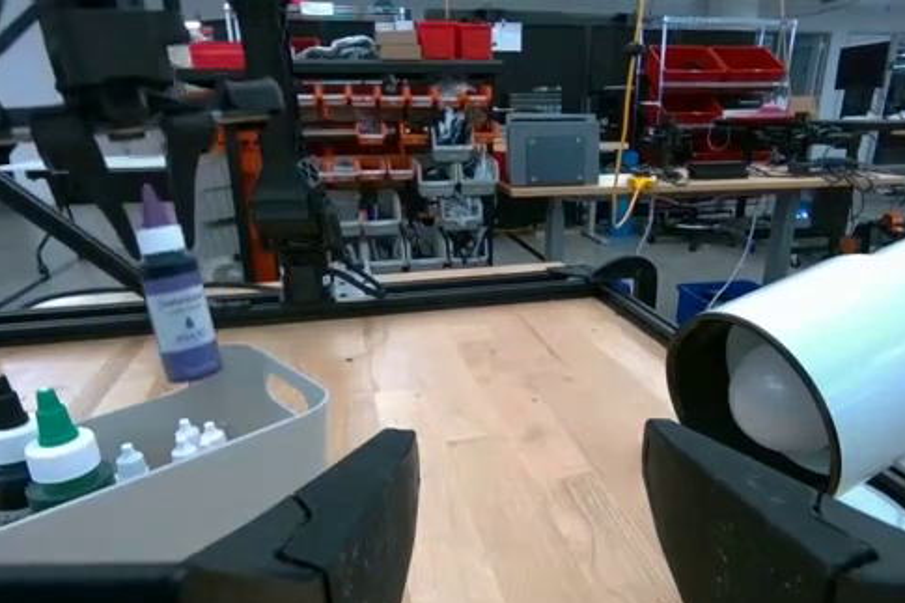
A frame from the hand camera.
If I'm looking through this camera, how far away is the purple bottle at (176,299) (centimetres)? 36.1 centimetres
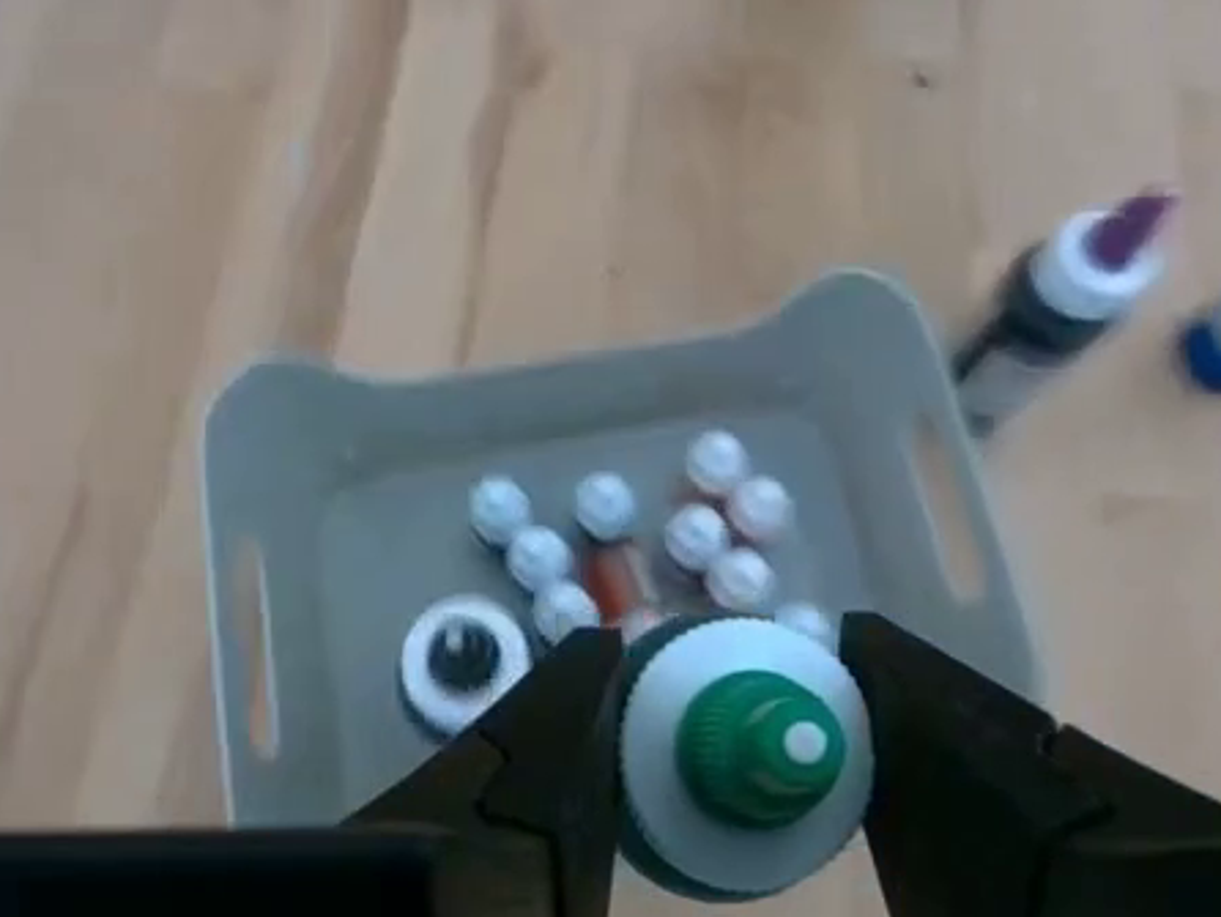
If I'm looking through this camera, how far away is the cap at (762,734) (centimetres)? 7.6 centimetres
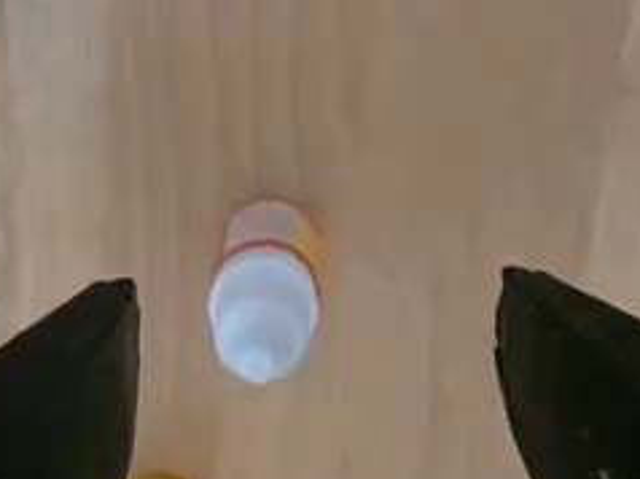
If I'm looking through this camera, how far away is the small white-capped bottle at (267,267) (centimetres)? 13.7 centimetres
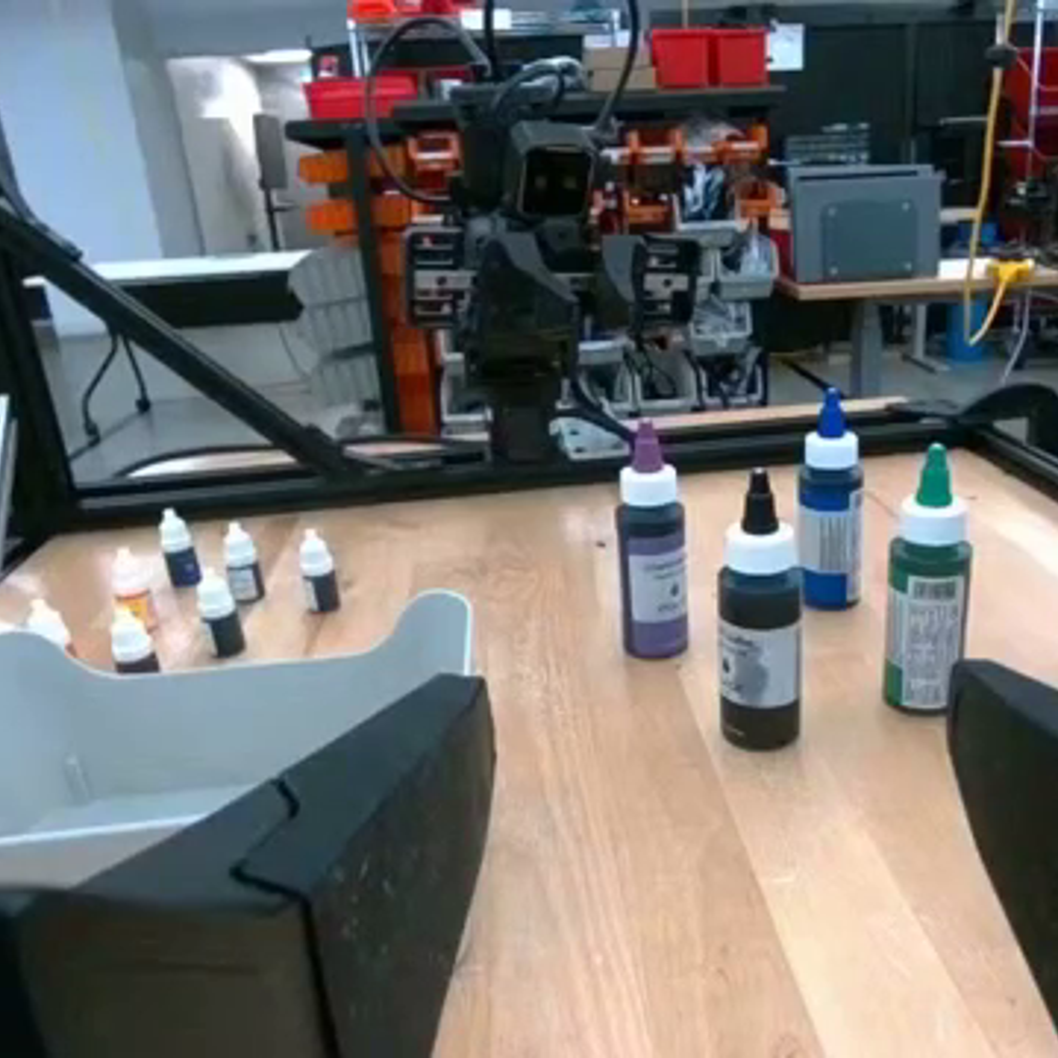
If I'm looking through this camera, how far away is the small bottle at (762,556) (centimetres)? 38.2 centimetres
